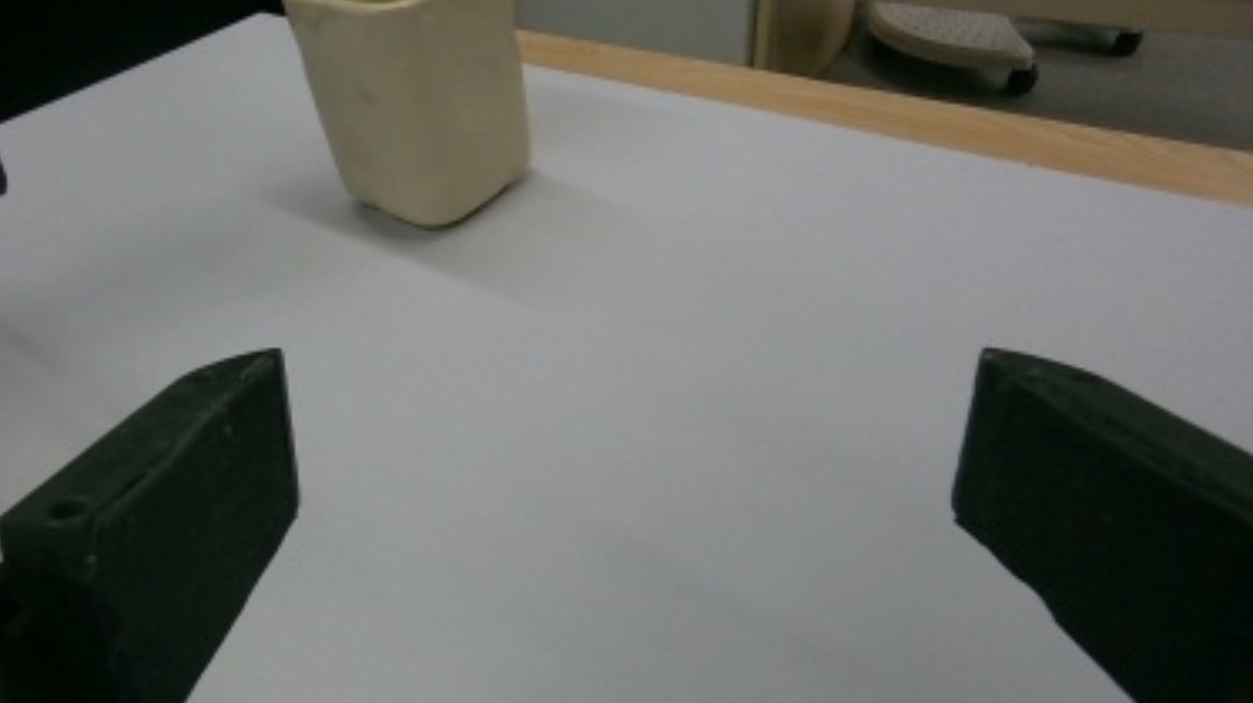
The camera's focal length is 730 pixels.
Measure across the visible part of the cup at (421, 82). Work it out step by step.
Actual size ≈ 9.6 cm
Endpoints: (318, 115), (516, 53)
Size in pixels = √((516 − 318)² + (115 − 53)²) = 207 px
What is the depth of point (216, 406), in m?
0.074
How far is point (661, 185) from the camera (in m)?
0.366
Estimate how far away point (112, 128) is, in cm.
48.5
